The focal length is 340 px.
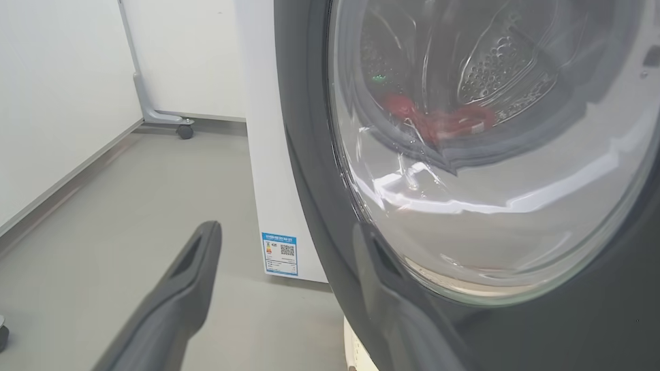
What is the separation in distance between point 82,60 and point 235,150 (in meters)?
0.479

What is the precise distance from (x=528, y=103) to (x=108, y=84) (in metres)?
1.030

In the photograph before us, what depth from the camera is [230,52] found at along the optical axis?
0.926m

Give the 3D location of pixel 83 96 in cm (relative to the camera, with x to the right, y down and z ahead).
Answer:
(-67.2, -24.3, 83.5)

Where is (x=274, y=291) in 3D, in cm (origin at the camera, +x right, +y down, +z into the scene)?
(-10.3, 19.7, 62.1)

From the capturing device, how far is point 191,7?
2.848ft

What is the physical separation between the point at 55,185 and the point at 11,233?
155mm

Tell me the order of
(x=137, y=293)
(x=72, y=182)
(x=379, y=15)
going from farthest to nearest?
(x=72, y=182) → (x=137, y=293) → (x=379, y=15)

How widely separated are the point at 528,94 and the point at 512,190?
0.126 metres

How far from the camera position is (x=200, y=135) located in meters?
1.104

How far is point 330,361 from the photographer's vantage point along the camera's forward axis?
1.723 ft

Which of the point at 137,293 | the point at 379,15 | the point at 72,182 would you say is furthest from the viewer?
the point at 72,182

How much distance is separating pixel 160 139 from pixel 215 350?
2.625 feet

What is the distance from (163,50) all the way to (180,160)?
13.32 inches

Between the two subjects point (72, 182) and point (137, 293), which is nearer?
point (137, 293)

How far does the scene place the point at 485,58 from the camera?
0.434 meters

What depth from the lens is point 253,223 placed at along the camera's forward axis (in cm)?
76.3

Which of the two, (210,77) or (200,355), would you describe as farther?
(210,77)

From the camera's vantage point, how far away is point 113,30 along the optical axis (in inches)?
34.58

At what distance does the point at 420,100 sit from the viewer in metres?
0.475

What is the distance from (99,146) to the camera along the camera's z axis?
0.926 m

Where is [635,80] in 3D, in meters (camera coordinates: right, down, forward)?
(0.332, -0.114, 0.385)
